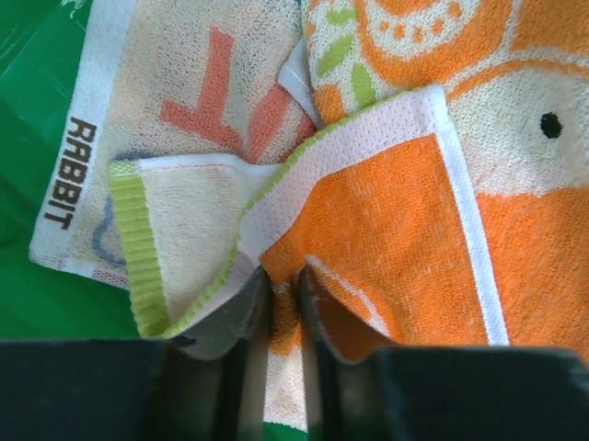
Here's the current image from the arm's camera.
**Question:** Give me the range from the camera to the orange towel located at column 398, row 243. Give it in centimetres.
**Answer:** 13.8 cm

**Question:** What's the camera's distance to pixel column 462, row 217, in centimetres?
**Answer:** 13.7 cm

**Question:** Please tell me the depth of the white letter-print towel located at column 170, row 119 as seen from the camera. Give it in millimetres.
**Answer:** 136 mm

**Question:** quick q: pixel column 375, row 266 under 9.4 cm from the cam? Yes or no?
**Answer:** No

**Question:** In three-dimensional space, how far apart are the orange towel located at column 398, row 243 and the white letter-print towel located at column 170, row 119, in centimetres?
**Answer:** 9.8 cm

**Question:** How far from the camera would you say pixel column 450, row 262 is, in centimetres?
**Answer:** 14.1 cm

